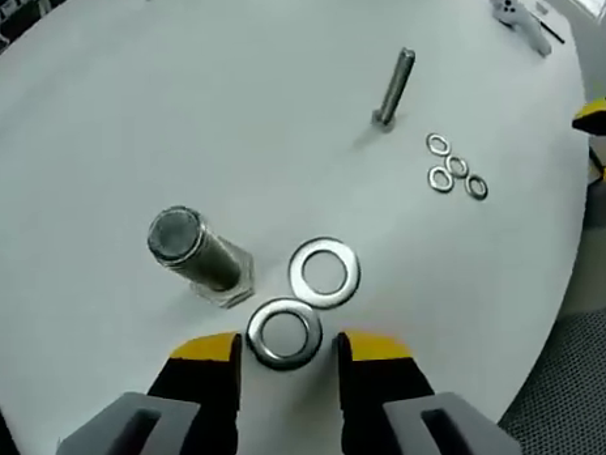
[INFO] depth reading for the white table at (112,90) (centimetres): 19
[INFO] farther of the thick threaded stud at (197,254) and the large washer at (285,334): large washer
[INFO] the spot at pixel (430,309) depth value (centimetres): 13
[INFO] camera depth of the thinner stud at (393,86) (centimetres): 14
